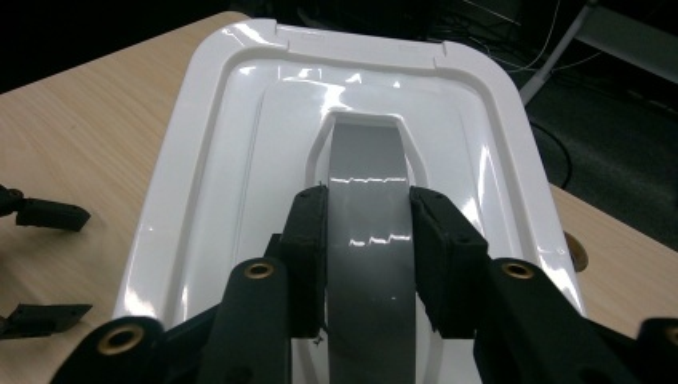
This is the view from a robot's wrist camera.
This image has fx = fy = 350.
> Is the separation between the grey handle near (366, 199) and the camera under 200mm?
Yes
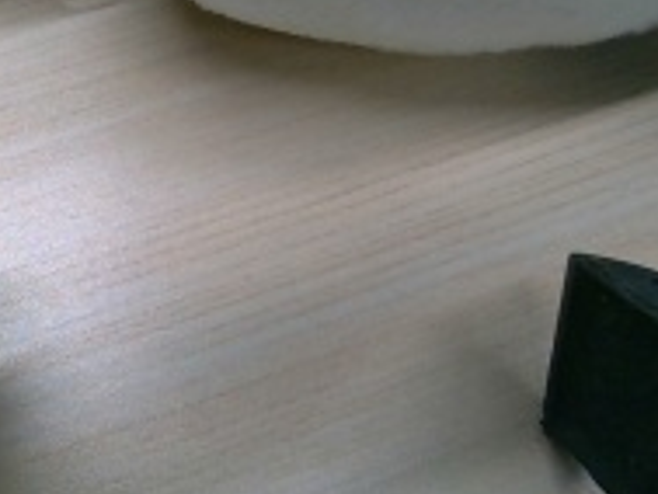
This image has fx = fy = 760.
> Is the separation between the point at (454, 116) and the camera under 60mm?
No
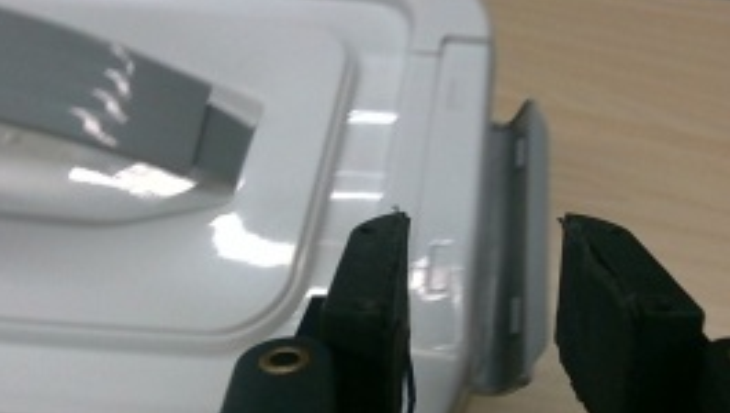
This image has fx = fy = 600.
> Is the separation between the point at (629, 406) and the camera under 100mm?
Yes
